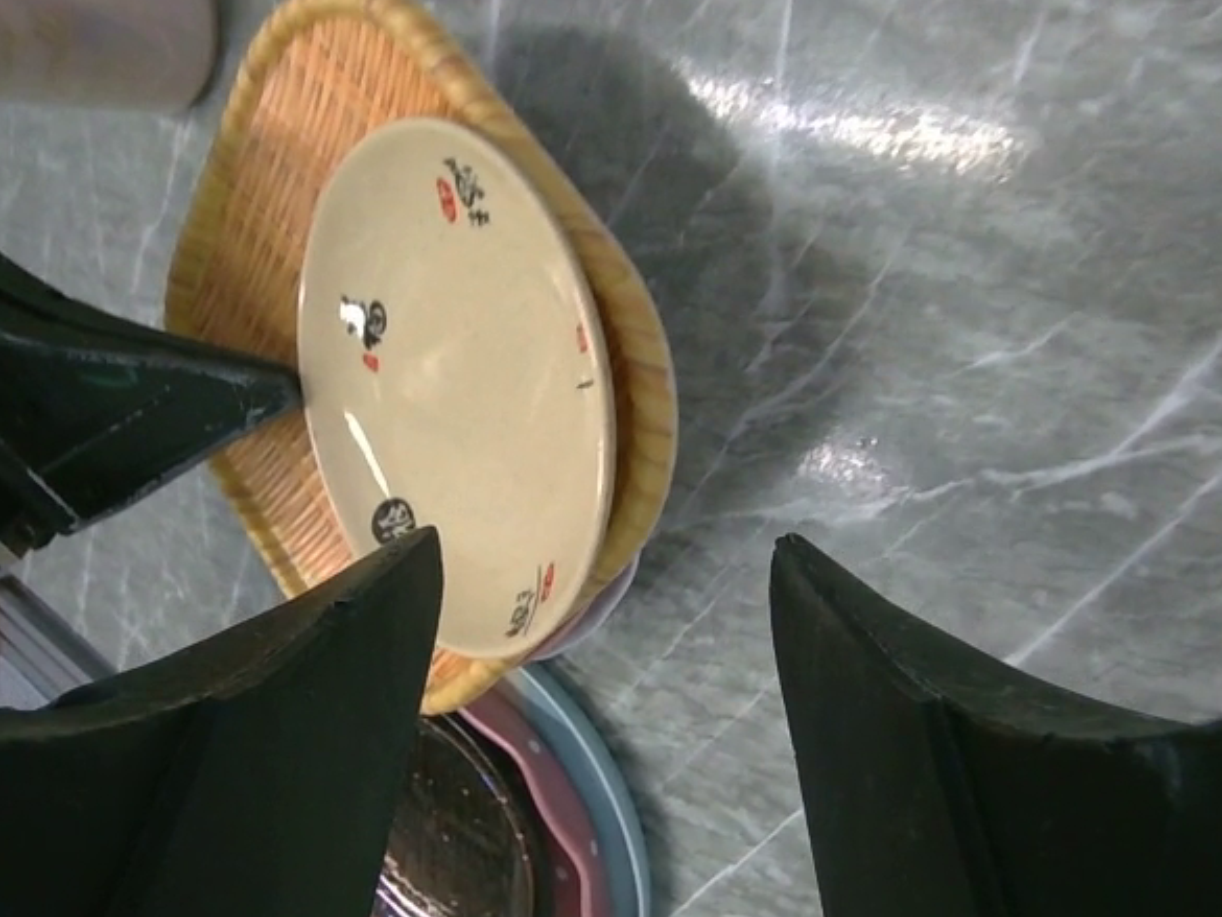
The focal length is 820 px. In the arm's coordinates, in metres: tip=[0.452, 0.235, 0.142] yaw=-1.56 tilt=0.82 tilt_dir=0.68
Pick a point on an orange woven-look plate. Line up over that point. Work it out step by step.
Orange woven-look plate: at (351, 55)
Spot straight below the gripper: (842, 418)
Error right in the picture ≈ -0.129 m
Error up in the picture ≈ 0.105 m
Picture right, in the arm's axes = (cos(yaw), sin(yaw)) = (cos(-1.56), sin(-1.56)) = (0.011, -1.000)
Picture up, in the arm's axes = (-sin(yaw), cos(yaw)) = (1.000, 0.011)
Move = error right × picture right + error up × picture up = -0.129 × (0.011, -1.000) + 0.105 × (1.000, 0.011) = (0.104, 0.130) m
New position = tip + move = (0.452, 0.235) + (0.104, 0.130) = (0.556, 0.365) m
Length of the move = √(0.104² + 0.130²) = 0.166 m
Lined up before the move (within 0.02 m)? 0.166 ≥ 0.02, so no
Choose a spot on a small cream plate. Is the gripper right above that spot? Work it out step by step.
Small cream plate: at (458, 400)
Spot straight below the gripper: (842, 418)
Error right in the picture ≈ -0.095 m
Error up in the picture ≈ 0.007 m
Picture right, in the arm's axes = (cos(yaw), sin(yaw)) = (cos(-1.56), sin(-1.56)) = (0.011, -1.000)
Picture up, in the arm's axes = (-sin(yaw), cos(yaw)) = (1.000, 0.011)
Move = error right × picture right + error up × picture up = -0.095 × (0.011, -1.000) + 0.007 × (1.000, 0.011) = (0.006, 0.095) m
New position = tip + move = (0.452, 0.235) + (0.006, 0.095) = (0.458, 0.330) m
Length of the move = √(0.006² + 0.095²) = 0.095 m
Lined up (within 0.02 m)? 0.095 ≥ 0.02, so no
